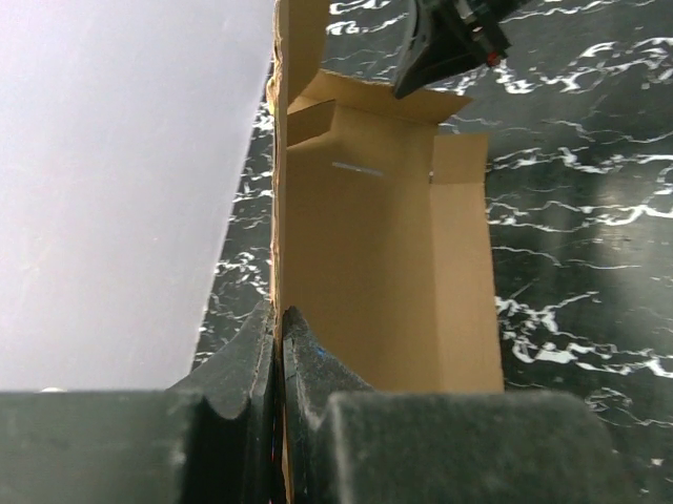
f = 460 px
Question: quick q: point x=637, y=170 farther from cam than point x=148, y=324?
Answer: no

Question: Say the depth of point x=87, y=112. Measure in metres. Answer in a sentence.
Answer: The distance from the camera to point x=87, y=112 is 0.581 meters.

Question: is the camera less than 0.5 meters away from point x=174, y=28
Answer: no

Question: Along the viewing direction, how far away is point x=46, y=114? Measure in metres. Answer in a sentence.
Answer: In this image, the depth of point x=46, y=114 is roughly 0.541 meters.

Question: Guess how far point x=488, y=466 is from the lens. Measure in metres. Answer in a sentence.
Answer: In this image, the depth of point x=488, y=466 is roughly 0.031 meters.

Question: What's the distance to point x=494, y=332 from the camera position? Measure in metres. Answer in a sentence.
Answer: The distance between the camera and point x=494, y=332 comes out to 0.457 meters.

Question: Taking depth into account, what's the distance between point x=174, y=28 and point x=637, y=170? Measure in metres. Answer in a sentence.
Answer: Taking depth into account, point x=174, y=28 and point x=637, y=170 are 0.625 meters apart.

